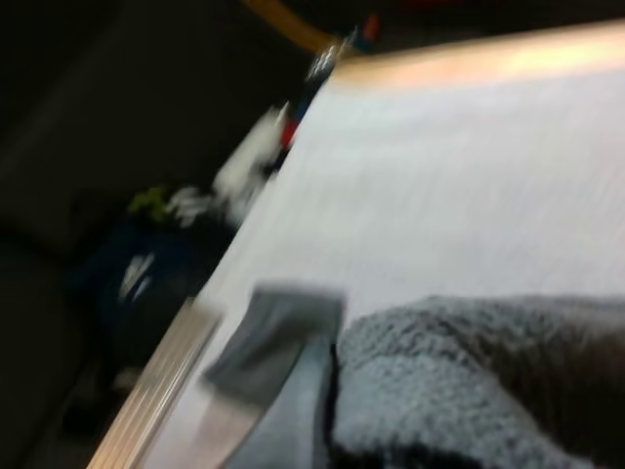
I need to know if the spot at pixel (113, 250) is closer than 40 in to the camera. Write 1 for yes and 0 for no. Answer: 0
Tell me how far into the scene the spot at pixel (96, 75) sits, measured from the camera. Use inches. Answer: 54.8 in
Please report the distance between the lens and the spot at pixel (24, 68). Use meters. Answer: 1.339 m
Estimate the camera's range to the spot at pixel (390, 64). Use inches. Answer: 35.4 in
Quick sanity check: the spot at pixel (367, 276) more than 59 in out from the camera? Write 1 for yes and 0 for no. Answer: 0
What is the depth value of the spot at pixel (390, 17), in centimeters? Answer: 161.7 cm
